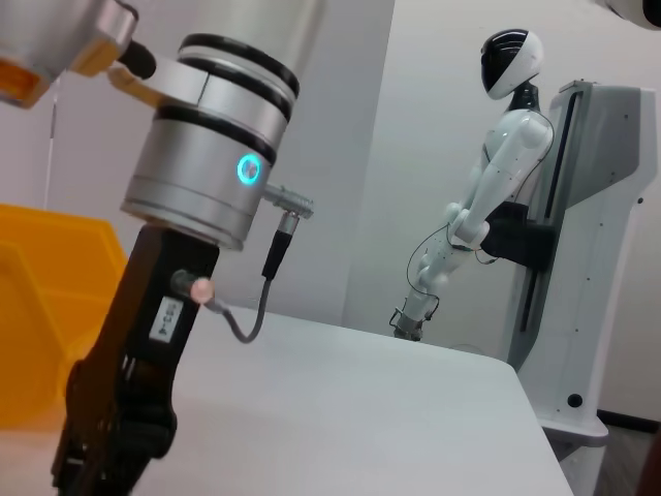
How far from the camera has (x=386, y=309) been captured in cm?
257.6

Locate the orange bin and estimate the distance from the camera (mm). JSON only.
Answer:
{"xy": [41, 311], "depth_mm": 363}

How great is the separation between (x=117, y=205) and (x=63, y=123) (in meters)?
0.121

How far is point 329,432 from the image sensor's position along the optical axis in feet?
1.514

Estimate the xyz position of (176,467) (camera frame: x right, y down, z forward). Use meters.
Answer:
(-0.089, 0.131, 0.382)

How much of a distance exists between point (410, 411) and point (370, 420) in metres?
0.046

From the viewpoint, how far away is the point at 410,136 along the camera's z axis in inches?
97.50

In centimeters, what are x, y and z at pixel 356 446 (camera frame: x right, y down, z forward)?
(2.3, 13.8, 44.5)

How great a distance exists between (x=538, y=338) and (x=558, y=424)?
0.901 feet

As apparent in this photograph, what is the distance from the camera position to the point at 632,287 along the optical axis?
2688 millimetres

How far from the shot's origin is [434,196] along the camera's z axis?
2.505 meters

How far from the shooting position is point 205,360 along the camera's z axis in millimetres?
570

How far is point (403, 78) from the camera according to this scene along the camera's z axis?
244.3 cm

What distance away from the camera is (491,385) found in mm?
622

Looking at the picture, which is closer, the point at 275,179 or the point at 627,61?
the point at 275,179

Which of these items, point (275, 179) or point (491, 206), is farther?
point (491, 206)

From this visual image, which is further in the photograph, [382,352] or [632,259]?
[632,259]

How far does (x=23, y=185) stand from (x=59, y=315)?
1.142 ft
